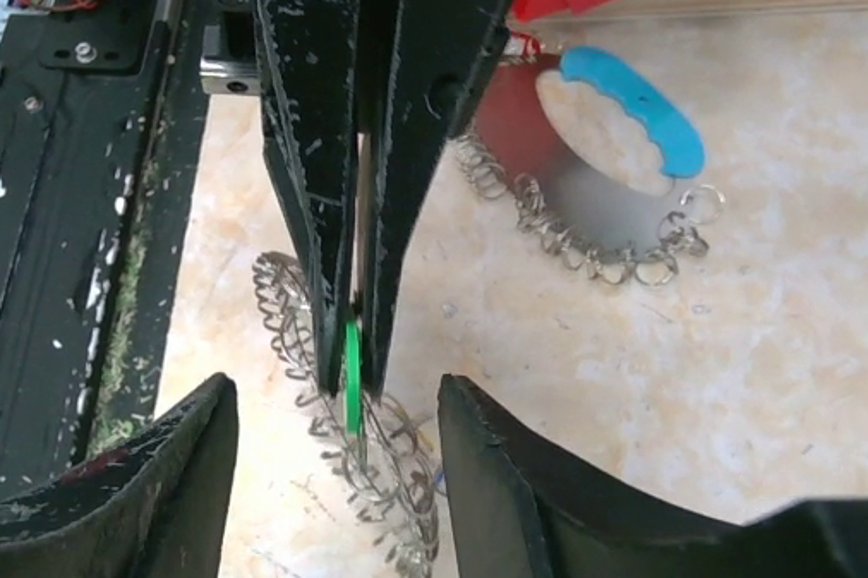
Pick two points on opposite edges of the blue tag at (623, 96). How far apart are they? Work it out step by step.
True size ≈ 11.6 cm
Edges: (573, 48), (701, 170)
Apparent size = √((701 - 573)² + (170 - 48)²) = 177 px
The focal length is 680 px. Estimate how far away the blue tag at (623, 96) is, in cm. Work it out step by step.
Depth = focal length · true size / apparent size = 680 · 11.6 / 177 = 44.6 cm
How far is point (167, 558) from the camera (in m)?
0.088
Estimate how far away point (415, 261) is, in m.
0.406
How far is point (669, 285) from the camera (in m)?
0.393
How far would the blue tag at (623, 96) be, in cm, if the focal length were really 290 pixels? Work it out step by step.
Depth = focal length · true size / apparent size = 290 · 11.6 / 177 = 19.0 cm
